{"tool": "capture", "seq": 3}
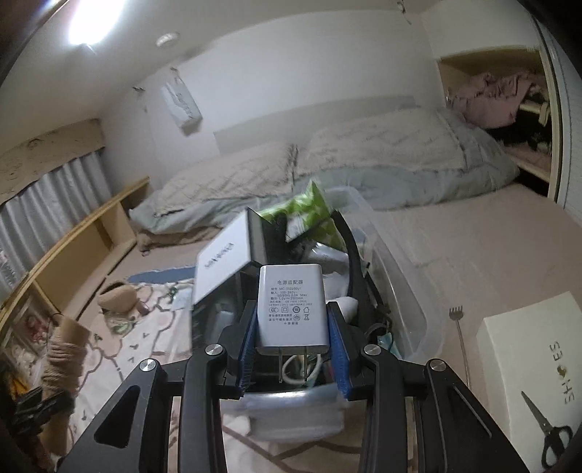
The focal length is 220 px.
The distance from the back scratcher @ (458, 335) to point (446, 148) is 26.7 inches.
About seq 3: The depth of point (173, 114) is 35.8 inches.
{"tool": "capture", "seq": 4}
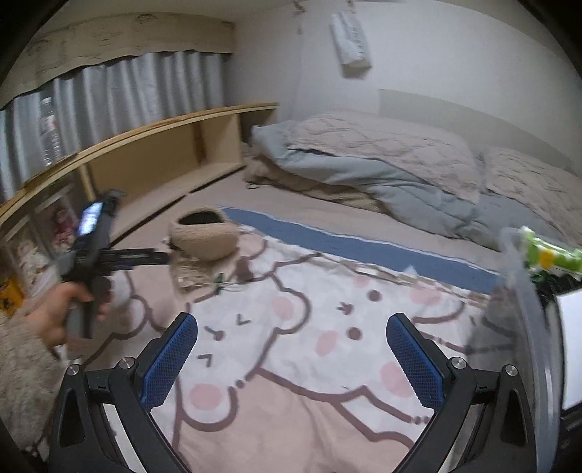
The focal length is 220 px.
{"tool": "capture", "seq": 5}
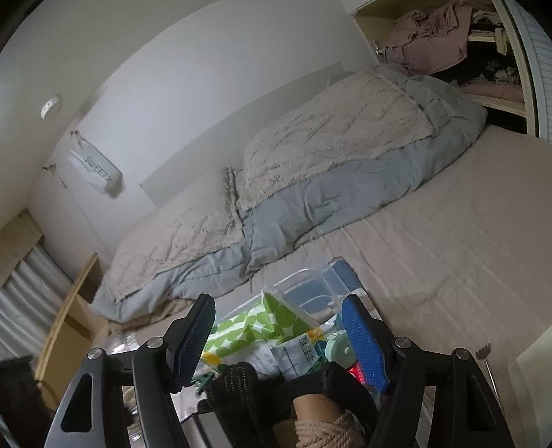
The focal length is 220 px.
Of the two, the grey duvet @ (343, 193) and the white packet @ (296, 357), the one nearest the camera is the white packet.
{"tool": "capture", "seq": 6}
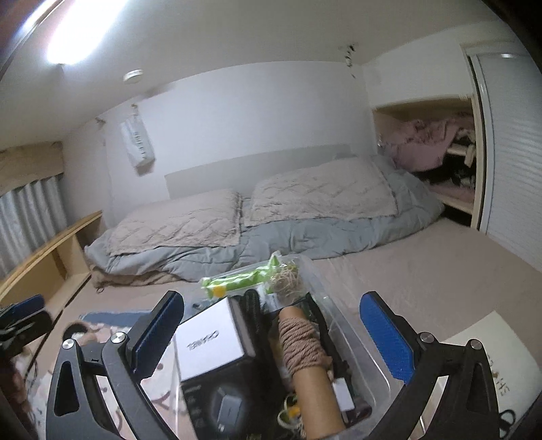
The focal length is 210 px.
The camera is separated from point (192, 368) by 8.3 inches.
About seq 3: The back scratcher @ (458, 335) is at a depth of 11.5 inches.
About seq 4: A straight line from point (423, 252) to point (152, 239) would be 27.2 inches long.
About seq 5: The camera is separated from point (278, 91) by 34.9 inches.
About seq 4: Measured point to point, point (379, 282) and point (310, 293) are 4.9 inches apart.
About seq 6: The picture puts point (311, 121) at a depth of 43.7 inches.
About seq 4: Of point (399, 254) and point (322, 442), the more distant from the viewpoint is point (399, 254).
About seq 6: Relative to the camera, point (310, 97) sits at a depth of 41.4 inches.
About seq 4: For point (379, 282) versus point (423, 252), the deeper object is point (423, 252).
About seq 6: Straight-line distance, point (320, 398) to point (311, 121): 50.5 inches.
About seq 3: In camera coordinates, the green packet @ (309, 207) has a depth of 13.8 inches.
